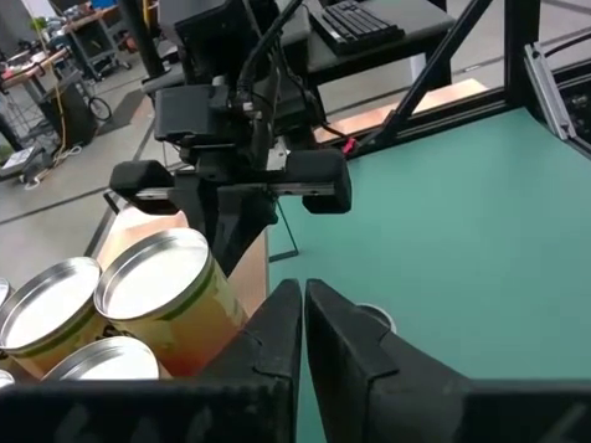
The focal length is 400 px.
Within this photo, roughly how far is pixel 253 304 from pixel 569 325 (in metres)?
0.293

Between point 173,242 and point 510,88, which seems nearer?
point 173,242

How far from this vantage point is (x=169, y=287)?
19.6 centimetres

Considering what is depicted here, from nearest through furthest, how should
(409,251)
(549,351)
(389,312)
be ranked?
(549,351), (389,312), (409,251)

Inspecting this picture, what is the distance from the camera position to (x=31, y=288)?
0.771ft

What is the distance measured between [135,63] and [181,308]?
6137mm

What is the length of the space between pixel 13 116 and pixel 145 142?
6.019 ft

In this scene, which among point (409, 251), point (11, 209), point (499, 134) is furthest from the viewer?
point (11, 209)

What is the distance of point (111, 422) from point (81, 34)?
5.837 meters

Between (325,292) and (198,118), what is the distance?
7.11 inches

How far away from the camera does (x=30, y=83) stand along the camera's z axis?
3.992 metres

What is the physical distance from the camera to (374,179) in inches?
25.58

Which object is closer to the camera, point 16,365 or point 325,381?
point 325,381

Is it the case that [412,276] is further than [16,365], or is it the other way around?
[412,276]

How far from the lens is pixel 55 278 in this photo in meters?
0.238

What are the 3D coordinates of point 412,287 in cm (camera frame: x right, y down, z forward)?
(13.2, 7.5, 46.7)

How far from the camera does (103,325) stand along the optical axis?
0.211 metres

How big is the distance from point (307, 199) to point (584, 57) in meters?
0.718

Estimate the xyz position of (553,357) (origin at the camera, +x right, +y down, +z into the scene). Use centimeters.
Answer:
(22.4, 11.9, 36.4)

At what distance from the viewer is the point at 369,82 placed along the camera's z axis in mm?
3119

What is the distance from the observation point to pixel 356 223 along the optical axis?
579 mm

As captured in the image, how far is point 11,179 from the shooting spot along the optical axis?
12.810 feet

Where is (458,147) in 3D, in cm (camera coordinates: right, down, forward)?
(25.4, -11.6, 64.9)
